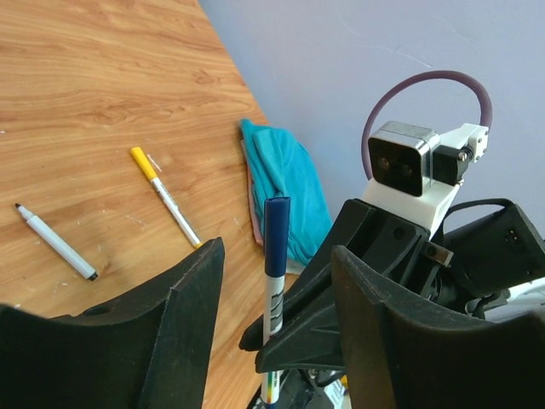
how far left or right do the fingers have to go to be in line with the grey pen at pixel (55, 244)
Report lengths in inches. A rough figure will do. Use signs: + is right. -7
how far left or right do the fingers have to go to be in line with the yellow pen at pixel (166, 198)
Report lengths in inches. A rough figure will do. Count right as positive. -5
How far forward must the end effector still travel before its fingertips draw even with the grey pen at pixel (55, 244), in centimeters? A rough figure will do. 7
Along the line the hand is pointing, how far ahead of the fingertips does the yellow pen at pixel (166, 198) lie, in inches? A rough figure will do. 7
